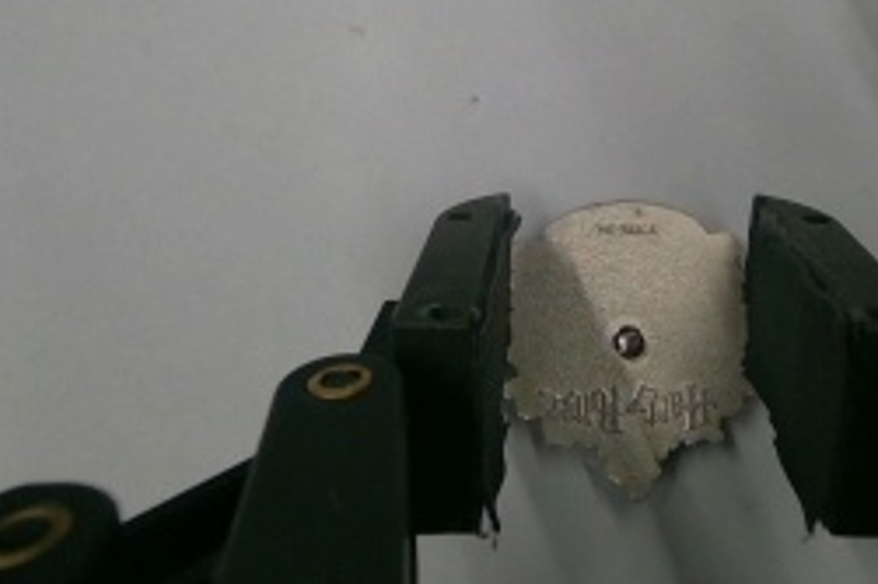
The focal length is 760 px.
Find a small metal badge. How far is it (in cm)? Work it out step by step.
Pixel: (627, 382)
Endpoints: (629, 204), (629, 498)
Apparent size = 498 − 204 = 294 px
Actual size ≈ 3.7 cm
Distance from the camera = focal length × actual size ÷ apparent size = 760 × 3.7 ÷ 294 = 9.6 cm
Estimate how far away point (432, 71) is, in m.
0.119
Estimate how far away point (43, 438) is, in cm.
10.5
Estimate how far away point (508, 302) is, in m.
0.090
